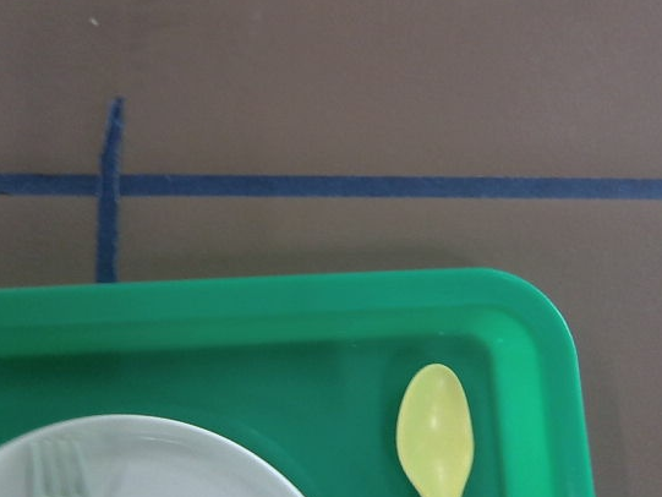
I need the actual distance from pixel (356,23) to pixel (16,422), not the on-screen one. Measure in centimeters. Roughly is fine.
23 cm
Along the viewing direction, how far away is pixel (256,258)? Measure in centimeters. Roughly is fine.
26 cm
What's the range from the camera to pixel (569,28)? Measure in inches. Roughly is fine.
11 in
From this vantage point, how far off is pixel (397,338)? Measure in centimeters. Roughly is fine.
25 cm
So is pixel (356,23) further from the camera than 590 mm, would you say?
no
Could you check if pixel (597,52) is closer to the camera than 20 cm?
no
